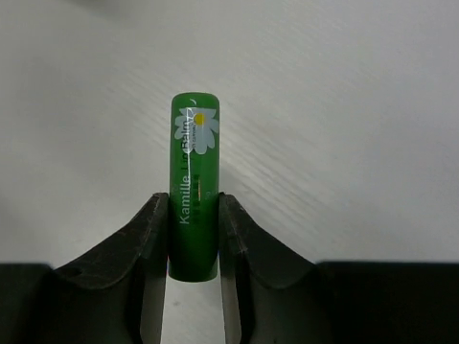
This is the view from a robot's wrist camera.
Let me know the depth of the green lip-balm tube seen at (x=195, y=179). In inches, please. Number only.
5
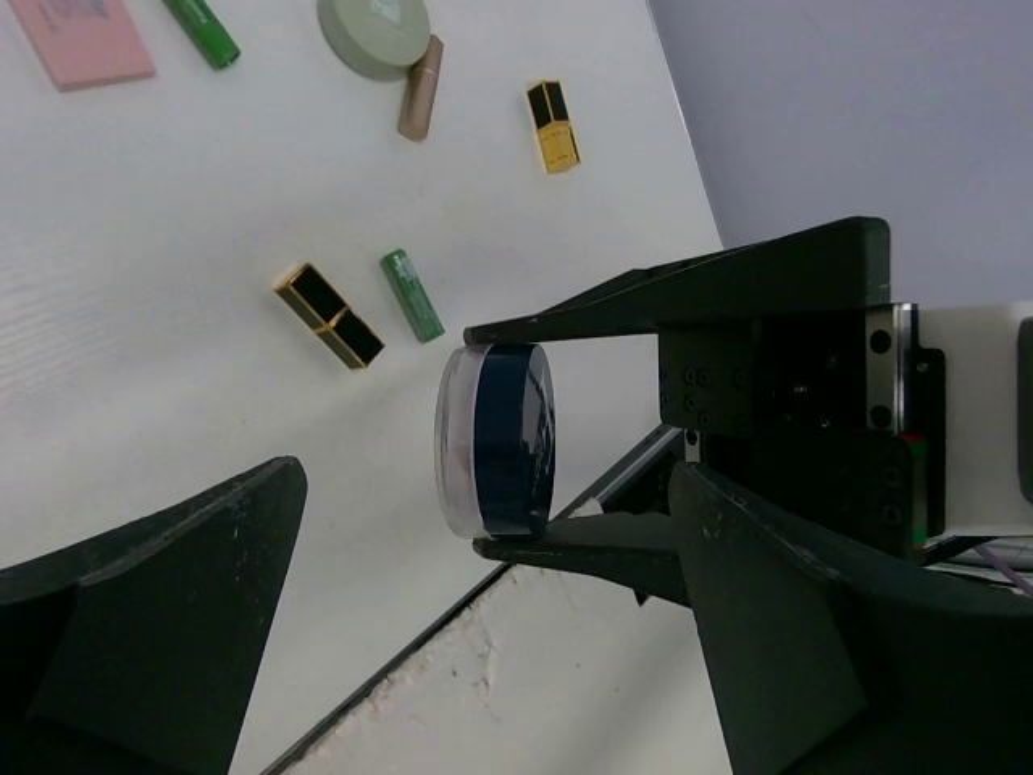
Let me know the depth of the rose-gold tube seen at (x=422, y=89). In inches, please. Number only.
18
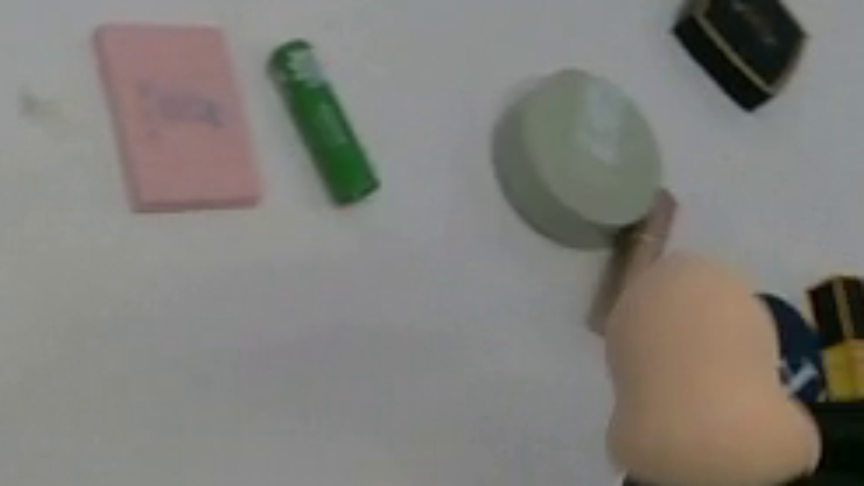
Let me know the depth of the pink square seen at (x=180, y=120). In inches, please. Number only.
21
